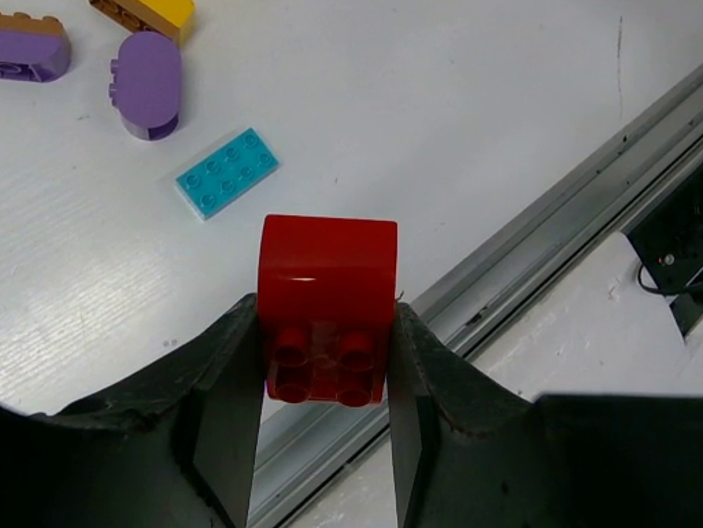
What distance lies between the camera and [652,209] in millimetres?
483

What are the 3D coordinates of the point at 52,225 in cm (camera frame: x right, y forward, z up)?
(-19.2, 34.1, 2.5)

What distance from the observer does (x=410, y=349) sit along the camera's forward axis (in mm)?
104

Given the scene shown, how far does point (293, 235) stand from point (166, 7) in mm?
287

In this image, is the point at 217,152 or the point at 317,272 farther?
the point at 217,152

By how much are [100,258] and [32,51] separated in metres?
0.131

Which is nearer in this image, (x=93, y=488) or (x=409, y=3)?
(x=93, y=488)

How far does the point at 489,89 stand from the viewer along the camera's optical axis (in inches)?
17.73

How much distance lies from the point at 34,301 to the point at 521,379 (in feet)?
1.171

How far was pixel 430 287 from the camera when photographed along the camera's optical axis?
42.4 centimetres

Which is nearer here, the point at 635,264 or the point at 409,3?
the point at 409,3

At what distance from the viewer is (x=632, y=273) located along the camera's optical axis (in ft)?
1.561

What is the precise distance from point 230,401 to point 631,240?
0.464m

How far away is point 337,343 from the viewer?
0.134 metres

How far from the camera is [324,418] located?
0.398 meters

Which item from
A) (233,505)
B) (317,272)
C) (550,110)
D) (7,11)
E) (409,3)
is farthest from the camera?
(550,110)

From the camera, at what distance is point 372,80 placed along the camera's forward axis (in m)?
0.417

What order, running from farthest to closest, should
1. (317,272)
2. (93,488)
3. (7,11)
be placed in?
(7,11)
(317,272)
(93,488)

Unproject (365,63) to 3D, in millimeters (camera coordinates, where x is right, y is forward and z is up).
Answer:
(11, 416, 156)

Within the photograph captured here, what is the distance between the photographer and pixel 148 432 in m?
0.060

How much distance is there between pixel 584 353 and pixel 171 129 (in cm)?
37.3

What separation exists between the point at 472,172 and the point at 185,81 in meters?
0.232

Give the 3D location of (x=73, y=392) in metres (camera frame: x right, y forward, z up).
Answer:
(-0.176, 0.340, -0.082)
